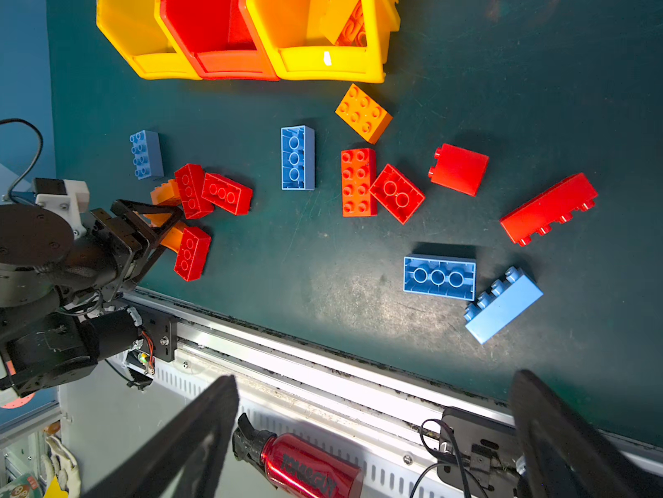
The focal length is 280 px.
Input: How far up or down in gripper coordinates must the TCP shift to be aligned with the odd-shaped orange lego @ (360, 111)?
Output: 6.2 centimetres up
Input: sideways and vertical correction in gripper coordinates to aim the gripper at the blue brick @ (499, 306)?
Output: 11.2 centimetres right and 6.5 centimetres down
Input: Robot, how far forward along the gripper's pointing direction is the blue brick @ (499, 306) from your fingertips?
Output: 11.3 centimetres
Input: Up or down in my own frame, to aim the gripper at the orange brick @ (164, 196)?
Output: down
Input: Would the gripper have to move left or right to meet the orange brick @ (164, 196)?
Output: left
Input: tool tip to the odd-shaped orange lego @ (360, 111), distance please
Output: 24.3 centimetres
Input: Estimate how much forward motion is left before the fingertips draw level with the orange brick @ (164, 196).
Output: 30.3 centimetres
